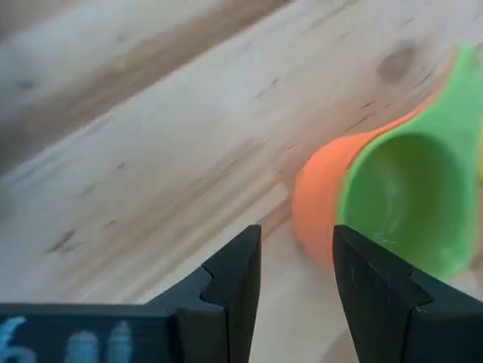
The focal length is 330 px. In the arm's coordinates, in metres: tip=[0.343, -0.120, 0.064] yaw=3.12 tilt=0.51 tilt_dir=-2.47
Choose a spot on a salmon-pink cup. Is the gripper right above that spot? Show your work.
Salmon-pink cup: pixel (315, 207)
Going straight down, the gripper lands at: (237, 216)
Offset right in the image ~ 0.027 m
Offset up in the image ~ 0.007 m
Image right, in the arm's axes = (cos(yaw), sin(yaw)) = (cos(3.12), sin(3.12)) = (-1.000, 0.022)
Image up, in the arm's axes = (-sin(yaw), cos(yaw)) = (-0.022, -1.000)
Move = offset right * image right + offset up * image up = 0.027 * (-1.000, 0.022) + 0.007 * (-0.022, -1.000) = (-0.027, -0.006) m
Target = tip + move = (0.343, -0.120) + (-0.027, -0.006) = (0.316, -0.126) m
Distance to move = sqrt((-0.027)**2 + (-0.006)**2) = 0.028 m
Lined up (within 0.02 m)? 0.028 >= 0.02, so no
